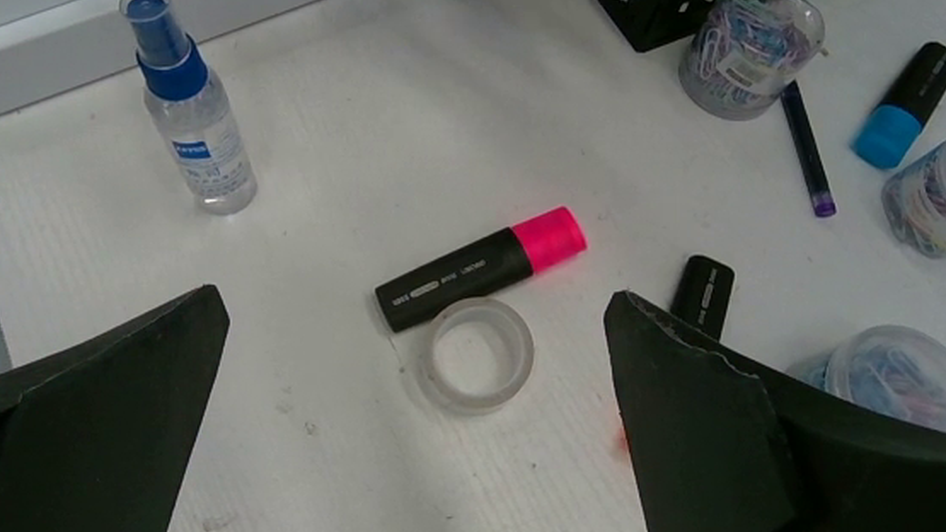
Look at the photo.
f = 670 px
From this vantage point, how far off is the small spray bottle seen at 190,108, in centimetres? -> 26.0
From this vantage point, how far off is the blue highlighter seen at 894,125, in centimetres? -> 37.3
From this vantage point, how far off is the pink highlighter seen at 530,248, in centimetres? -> 32.4
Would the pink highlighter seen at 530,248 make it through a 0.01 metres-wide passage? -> nope
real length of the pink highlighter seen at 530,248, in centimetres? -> 10.5
